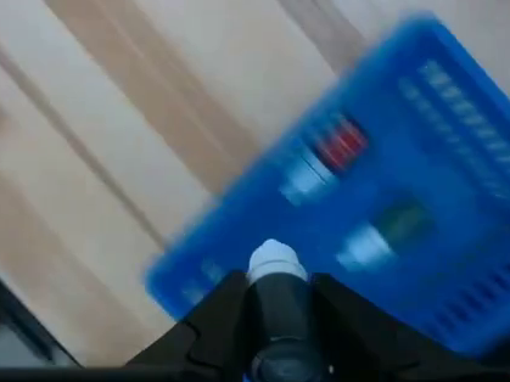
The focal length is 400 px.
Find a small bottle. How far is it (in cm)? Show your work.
Position in the image: (401, 225)
Endpoints: (342, 264), (425, 209)
Apparent size = √((425 − 342)² + (264 − 209)²) = 100 px
Real size ≈ 5.1 cm
Distance = focal length × real size ÷ apparent size = 400 × 5.1 ÷ 100 = 20.4 cm
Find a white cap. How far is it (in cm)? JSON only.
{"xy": [273, 259], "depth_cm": 10.8}
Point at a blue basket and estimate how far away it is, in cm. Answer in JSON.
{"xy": [454, 152], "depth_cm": 19.0}
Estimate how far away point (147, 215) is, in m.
0.23
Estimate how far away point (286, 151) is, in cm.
15.4
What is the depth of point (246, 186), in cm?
16.0
